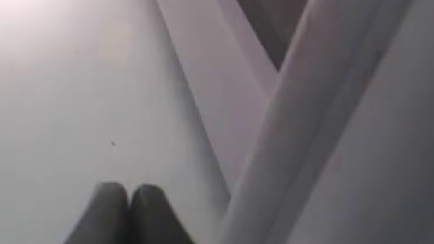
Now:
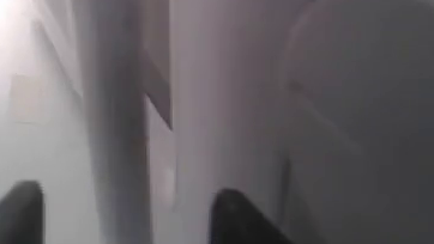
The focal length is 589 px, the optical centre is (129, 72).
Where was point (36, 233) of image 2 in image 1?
on the gripper
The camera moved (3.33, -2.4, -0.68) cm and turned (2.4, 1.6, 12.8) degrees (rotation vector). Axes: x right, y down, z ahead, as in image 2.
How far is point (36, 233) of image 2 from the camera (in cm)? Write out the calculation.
Match in image 1: it moves with the camera, so can't triangulate
Depth by eye ≈ 10.8 cm
